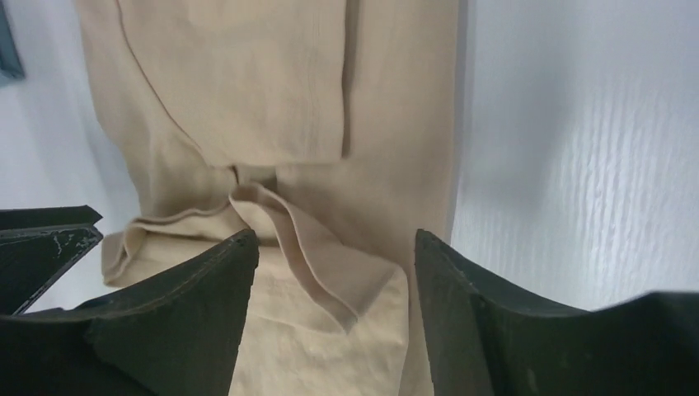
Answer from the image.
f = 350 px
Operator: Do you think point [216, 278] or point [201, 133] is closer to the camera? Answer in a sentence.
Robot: The closer one is point [216, 278].
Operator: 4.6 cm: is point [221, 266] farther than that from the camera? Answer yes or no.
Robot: Yes
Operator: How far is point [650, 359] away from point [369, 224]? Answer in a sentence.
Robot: I'd say 16.3 cm.
